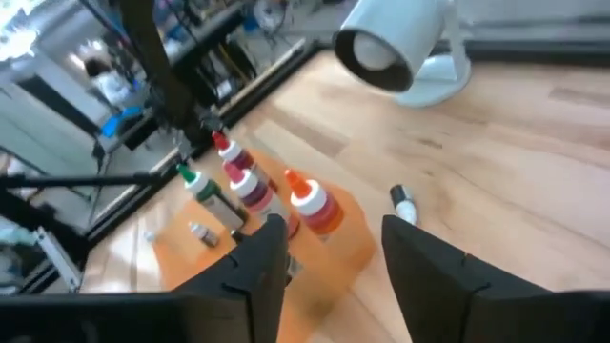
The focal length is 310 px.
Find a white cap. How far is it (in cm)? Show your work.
Pixel: (308, 205)
Endpoints: (297, 209), (322, 188)
Span in the image = sqrt((322 - 297)^2 + (209 - 188)^2) = 33 px
Physical span ≈ 2.6 cm
Distance = focal length * physical span / span in the image = 310 * 2.6 / 33 = 24.4 cm
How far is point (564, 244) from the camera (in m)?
0.22
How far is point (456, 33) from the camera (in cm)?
35.1
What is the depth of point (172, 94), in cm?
64.1
